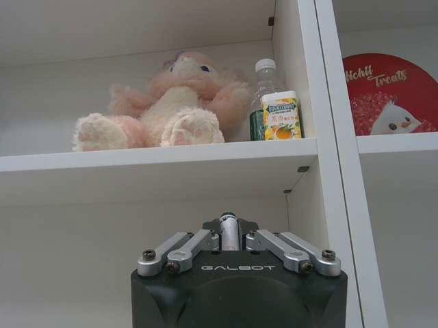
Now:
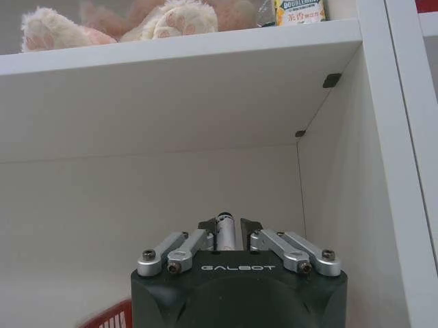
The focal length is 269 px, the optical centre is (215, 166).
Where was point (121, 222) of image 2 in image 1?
[137, 260]
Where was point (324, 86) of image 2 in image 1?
[298, 171]
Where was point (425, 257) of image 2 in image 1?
[355, 313]
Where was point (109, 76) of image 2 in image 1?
[140, 168]
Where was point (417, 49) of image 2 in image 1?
[355, 163]
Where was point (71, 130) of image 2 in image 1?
[102, 190]
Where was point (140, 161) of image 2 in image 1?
[154, 208]
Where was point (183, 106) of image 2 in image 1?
[192, 180]
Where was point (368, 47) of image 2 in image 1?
[322, 160]
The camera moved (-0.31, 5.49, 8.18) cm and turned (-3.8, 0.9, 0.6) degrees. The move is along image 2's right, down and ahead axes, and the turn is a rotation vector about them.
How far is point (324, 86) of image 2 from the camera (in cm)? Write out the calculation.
In image 1: (298, 171)
Lens distortion: small
Without the rotation = (298, 171) rotated by (3.8, -0.9, -0.6) degrees = (293, 152)
Shift in y = 152 - 86 = 66 px
Pixels from centre = 152 - 166 = -14 px
Depth = (focal length * move down - pixels from centre * move ahead) / shift = (269 * 5.49 - (-14) * 8.18) / 66 = (1476.81 - (-114.52)) / 66 = 1591.33 / 66 = 24.1 cm
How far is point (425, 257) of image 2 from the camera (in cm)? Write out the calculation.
In image 1: (355, 313)
Lens distortion: small
Without the rotation = (355, 313) rotated by (3.8, -0.9, -0.6) degrees = (347, 288)
Shift in x = 347 - 425 = -78 px
Pixels from centre = 347 - 215 = 132 px
Depth = (focal length * move right - pixels from centre * move ahead) / shift = (269 * (-0.31) - 132 * 8.18) / (-78) = (-83.39 - 1079.76) / (-78) = -1163.15 / (-78) = 14.9 cm
